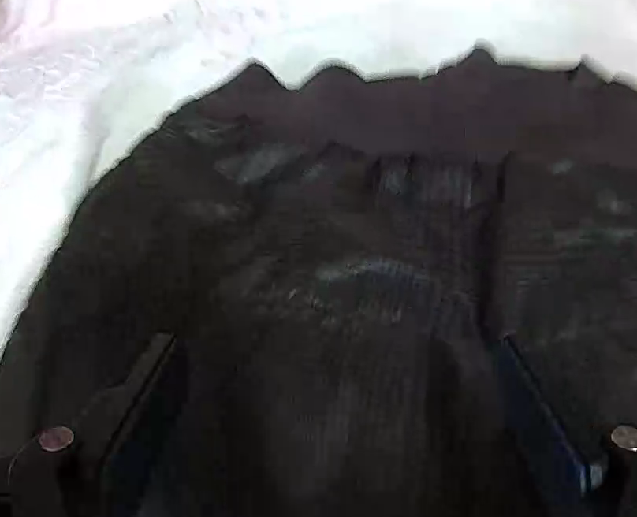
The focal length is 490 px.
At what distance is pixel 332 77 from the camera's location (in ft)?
0.893

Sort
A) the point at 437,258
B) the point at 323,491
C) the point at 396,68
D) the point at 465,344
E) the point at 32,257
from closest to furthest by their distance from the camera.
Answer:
the point at 323,491
the point at 465,344
the point at 437,258
the point at 32,257
the point at 396,68

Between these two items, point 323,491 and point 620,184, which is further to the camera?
point 620,184

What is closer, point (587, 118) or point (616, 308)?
point (616, 308)

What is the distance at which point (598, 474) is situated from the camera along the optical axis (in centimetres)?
6.4

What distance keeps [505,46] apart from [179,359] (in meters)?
0.413

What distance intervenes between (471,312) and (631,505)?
100 mm

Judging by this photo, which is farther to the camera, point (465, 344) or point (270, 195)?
point (270, 195)

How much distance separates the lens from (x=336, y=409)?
0.420 feet

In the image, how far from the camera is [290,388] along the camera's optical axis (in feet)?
0.435

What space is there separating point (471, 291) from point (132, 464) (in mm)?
119

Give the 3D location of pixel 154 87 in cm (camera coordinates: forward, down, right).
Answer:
(33.7, -12.8, -12.6)

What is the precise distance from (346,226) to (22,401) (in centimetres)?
12.6

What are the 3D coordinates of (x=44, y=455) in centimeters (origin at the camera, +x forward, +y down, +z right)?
(6.6, 3.3, -4.5)

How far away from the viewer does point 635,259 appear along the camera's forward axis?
16.1 cm

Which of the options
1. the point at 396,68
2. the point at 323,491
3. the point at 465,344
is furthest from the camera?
the point at 396,68

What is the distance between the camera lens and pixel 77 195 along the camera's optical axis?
25.4 centimetres

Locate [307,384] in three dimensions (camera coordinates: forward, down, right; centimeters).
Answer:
(13.4, 3.5, -0.3)

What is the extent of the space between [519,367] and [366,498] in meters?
0.050

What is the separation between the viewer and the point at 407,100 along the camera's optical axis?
0.254m

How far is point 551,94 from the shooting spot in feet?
0.875

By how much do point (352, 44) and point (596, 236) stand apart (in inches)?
11.30

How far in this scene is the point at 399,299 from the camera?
0.508ft
